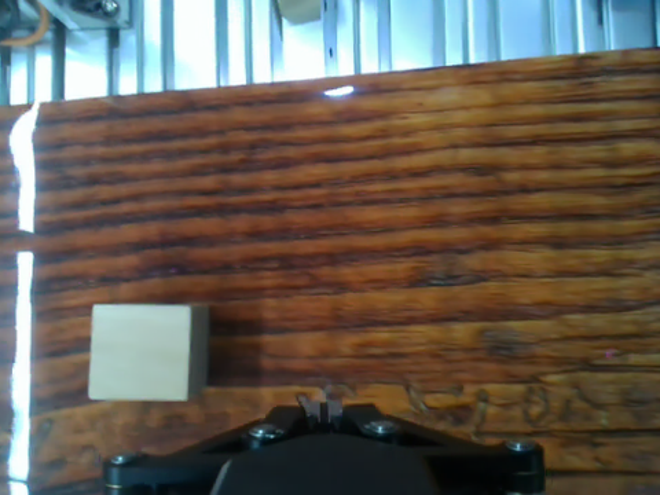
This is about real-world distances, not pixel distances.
how far away is pixel (127, 253) from pixel (392, 380)
8.3 inches.
Please tell me the depth of pixel (150, 140) as seen from the camera.
17.8 inches.
what is distance of pixel (392, 380) to the camera
17.3 inches.
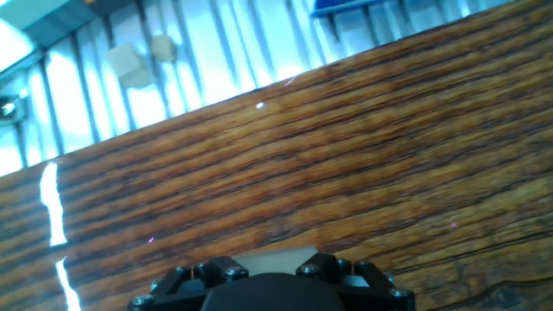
how far away is pixel (405, 165) from pixel (51, 71)
15.5 inches.
Please tell me the depth of pixel (444, 96) as seen from the camera.
16.3 inches.
what is distance of pixel (476, 180) to the camera
15.8 inches.
